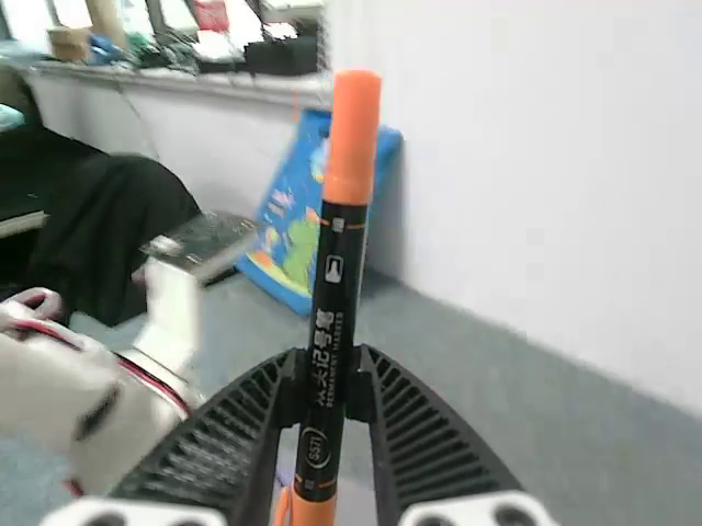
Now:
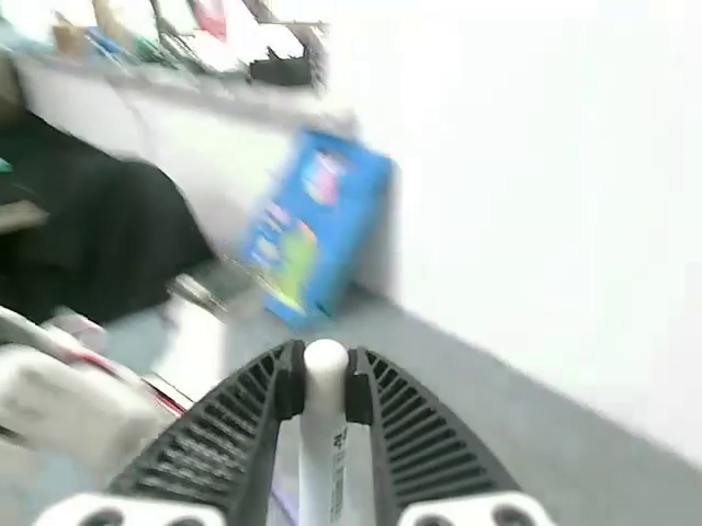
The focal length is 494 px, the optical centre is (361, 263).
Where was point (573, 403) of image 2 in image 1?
[602, 378]
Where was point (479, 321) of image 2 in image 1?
[498, 298]
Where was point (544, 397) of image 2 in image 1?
[571, 372]
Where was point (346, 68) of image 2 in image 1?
[343, 41]
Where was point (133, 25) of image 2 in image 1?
[127, 22]
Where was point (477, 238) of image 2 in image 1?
[491, 209]
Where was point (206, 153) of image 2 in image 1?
[207, 146]
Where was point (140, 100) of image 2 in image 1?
[139, 96]
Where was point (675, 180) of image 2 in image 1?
out of view
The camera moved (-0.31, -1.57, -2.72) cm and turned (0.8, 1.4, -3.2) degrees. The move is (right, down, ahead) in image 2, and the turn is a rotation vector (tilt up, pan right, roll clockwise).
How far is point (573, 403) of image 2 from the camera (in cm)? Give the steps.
In image 1: (602, 378)
Lens distortion: small
With the camera's turn undone = (602, 378) rotated by (-0.8, -1.4, 3.2) degrees = (581, 397)
Parallax in x = 581 − 573 = 8 px, too small to triangulate
Depth ≈ 56.5 cm
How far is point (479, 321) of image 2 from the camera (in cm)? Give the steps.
In image 1: (498, 298)
Lens distortion: small
With the camera's turn undone = (498, 298) rotated by (-0.8, -1.4, 3.2) degrees = (483, 312)
Parallax in y = 312 − 321 = -9 px, too small to triangulate
Depth ≈ 64.7 cm
